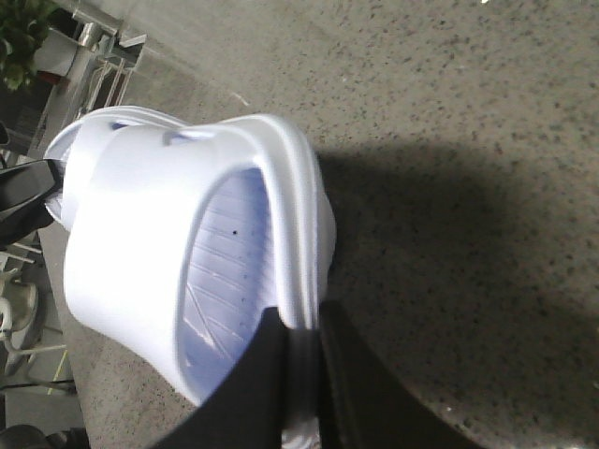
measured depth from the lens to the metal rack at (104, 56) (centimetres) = 103
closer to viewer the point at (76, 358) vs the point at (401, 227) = point at (401, 227)
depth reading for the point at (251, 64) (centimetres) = 42
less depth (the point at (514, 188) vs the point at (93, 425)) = point at (514, 188)
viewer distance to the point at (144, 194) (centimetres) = 14
